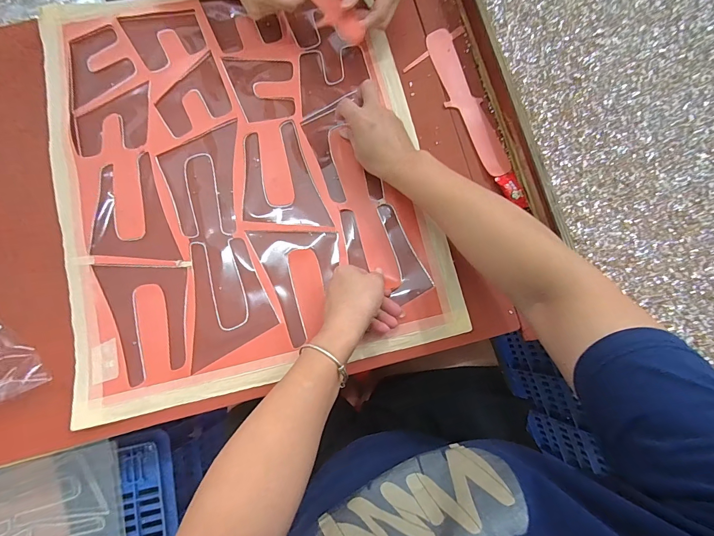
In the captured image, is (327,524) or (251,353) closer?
(327,524)

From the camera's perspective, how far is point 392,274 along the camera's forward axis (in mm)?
434

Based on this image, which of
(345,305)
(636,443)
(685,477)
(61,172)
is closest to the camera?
(685,477)

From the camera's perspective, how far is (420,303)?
0.429m

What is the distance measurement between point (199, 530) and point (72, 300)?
0.334 m

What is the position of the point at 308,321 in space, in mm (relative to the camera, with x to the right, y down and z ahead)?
(-59, 65, 426)

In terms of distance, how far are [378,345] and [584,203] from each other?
32.1cm

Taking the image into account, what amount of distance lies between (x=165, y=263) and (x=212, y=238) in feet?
0.213

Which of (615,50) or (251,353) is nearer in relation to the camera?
(251,353)

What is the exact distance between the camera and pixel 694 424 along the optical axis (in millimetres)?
204

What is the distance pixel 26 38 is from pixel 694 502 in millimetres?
849

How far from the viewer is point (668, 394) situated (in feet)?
0.723

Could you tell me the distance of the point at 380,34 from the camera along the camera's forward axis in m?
0.491

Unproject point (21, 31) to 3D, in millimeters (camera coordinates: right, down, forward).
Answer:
(-478, -337, 495)

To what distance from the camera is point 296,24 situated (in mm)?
501

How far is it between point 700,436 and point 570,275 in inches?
5.22

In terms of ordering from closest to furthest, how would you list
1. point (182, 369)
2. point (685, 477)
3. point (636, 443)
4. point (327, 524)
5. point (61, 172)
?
point (685, 477) < point (636, 443) < point (327, 524) < point (182, 369) < point (61, 172)

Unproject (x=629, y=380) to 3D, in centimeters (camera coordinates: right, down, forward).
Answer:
(18.8, 7.7, 24.0)

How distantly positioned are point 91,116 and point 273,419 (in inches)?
18.93

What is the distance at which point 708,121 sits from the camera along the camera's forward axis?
0.466 metres

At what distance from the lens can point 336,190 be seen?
455 millimetres

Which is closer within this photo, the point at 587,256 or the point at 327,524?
the point at 327,524

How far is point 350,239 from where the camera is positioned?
1.458 feet
